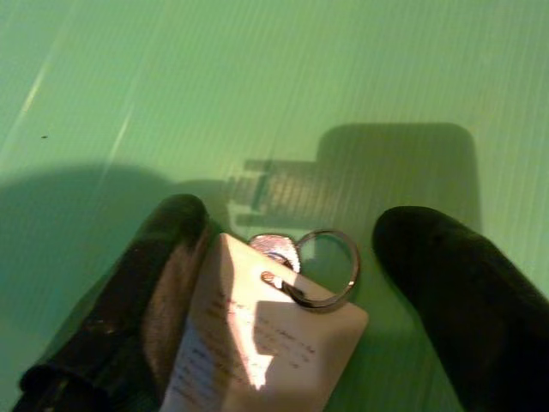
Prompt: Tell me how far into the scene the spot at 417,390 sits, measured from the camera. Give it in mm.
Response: Its depth is about 87 mm.

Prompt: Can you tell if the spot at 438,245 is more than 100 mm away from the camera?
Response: Nope

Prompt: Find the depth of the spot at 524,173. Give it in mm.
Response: 103 mm from the camera.

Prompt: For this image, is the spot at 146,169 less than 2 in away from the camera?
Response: Nope

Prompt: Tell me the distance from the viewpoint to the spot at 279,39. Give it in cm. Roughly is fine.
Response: 13 cm, roughly.

